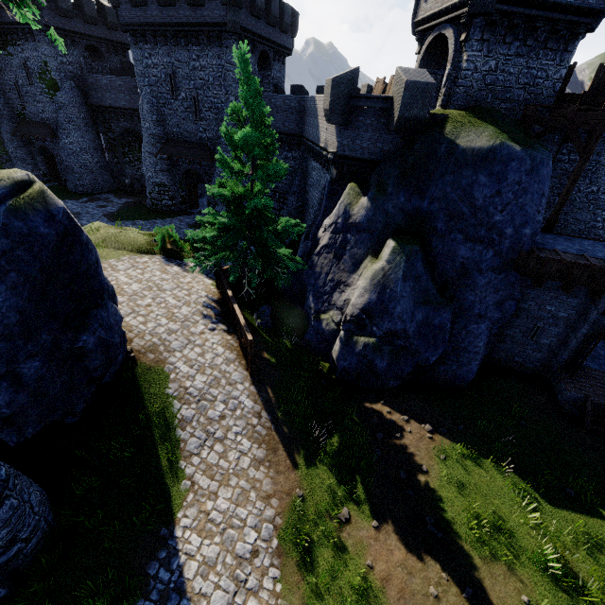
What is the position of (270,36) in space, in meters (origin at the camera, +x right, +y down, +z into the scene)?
(-2.68, -22.53, 25.61)

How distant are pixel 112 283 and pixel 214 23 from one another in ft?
67.3

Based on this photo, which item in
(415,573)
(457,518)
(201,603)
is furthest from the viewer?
(457,518)

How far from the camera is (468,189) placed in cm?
1236

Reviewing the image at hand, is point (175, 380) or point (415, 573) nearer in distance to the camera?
point (415, 573)

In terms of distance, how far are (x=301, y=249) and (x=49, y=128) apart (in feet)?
107

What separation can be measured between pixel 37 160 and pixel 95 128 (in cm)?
821

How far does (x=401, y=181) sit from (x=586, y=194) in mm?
11104

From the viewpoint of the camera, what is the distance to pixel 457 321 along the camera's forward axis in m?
13.1

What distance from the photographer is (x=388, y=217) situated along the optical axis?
43.9 feet

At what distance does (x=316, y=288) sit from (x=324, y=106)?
8.89 metres

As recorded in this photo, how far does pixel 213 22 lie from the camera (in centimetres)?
2153

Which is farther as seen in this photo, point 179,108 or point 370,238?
point 179,108

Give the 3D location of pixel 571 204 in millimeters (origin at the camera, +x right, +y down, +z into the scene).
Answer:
(14711, -5352, 16547)

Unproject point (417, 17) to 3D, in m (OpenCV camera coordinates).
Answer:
(5.77, -14.31, 15.19)

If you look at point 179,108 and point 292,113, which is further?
point 179,108

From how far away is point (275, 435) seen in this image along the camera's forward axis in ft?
35.1

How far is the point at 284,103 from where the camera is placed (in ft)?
78.6

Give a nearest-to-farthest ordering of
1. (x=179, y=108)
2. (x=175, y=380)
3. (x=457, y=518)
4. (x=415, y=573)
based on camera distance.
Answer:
(x=415, y=573) → (x=457, y=518) → (x=175, y=380) → (x=179, y=108)

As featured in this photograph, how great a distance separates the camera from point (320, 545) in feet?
27.9

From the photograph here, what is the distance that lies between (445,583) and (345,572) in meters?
2.67

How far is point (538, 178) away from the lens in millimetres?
11992

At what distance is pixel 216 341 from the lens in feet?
42.5
